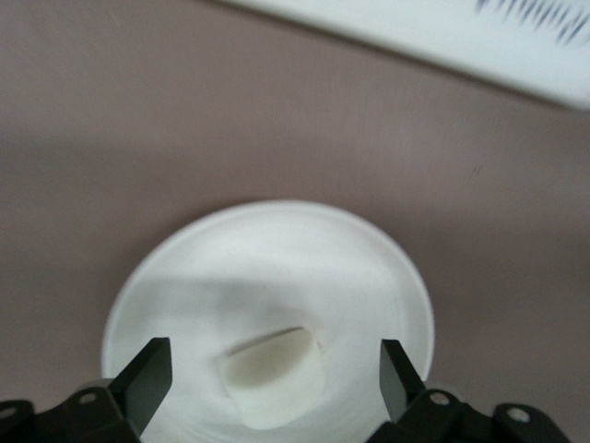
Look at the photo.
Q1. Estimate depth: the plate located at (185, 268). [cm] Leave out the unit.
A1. 20

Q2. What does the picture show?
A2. A robot gripper's two dark fingers reach over a round white dish holding a small pale object, on a brownish surface with part of a white item with dark marks at the top right.

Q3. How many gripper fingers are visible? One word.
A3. Two

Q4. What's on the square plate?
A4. The plate is round, not square, and a small pale object is on it.

